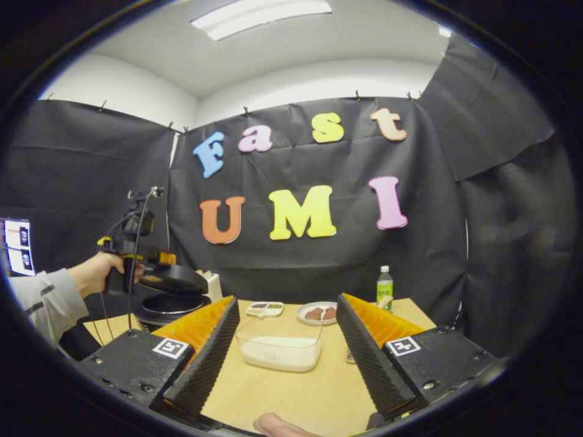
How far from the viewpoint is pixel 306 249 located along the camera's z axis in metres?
1.02

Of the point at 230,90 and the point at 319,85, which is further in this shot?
the point at 230,90

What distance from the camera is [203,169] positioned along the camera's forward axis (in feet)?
4.10

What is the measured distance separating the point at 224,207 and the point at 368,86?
1561 mm

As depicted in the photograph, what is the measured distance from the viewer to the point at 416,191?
0.91 m

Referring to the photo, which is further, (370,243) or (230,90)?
(230,90)

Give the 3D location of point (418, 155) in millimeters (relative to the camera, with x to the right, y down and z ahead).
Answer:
(744, -420, 918)

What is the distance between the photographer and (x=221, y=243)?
113.1 centimetres

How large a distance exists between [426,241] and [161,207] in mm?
1677

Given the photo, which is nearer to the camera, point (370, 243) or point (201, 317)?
point (201, 317)

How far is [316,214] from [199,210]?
2.509ft

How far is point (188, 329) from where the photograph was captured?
86 millimetres

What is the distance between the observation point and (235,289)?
1064mm

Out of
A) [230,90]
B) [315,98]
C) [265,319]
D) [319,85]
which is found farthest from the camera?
[230,90]

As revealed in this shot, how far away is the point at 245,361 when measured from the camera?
0.38 metres

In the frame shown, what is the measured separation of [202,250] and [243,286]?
370 mm

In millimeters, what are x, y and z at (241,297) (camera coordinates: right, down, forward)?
(-295, 530, 1049)

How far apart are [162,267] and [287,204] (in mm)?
806

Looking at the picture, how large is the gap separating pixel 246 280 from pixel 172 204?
802mm

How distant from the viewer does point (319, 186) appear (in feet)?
3.52

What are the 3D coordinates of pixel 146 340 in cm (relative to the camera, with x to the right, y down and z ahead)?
(-7.1, 6.8, 5.6)

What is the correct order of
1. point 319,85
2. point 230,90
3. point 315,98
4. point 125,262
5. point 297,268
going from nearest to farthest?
point 125,262 < point 297,268 < point 315,98 < point 319,85 < point 230,90

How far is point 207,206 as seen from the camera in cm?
119.3
